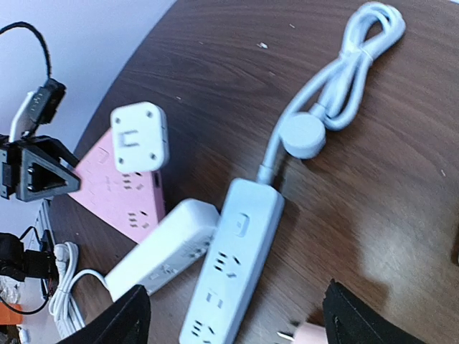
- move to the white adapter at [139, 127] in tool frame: 9.0 cm to the left, 3.8 cm up, 15.1 cm forward.
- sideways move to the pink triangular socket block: 11.6 cm to the left.
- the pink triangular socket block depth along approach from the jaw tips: 14.6 cm.
